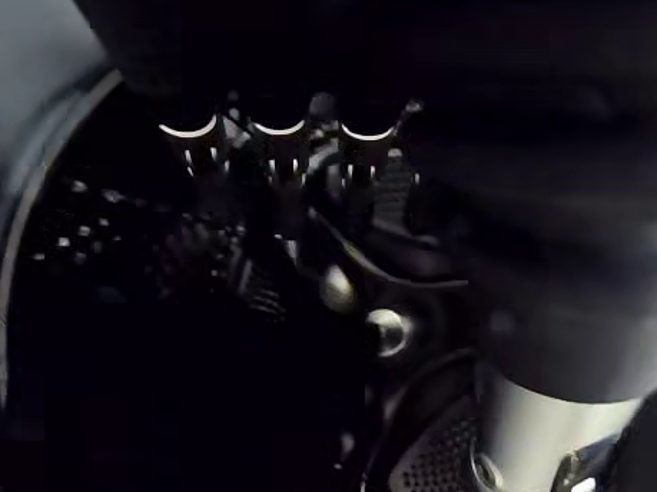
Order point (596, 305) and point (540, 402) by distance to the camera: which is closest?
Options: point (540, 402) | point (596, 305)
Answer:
point (596, 305)
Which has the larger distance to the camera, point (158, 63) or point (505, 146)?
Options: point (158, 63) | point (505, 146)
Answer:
point (158, 63)
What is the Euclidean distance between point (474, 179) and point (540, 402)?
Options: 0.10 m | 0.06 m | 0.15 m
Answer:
0.06 m
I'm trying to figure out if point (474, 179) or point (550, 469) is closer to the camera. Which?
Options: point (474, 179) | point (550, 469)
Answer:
point (474, 179)
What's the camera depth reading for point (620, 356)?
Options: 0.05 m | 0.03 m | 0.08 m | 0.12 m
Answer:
0.08 m
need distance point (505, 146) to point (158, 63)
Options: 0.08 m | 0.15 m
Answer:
0.08 m
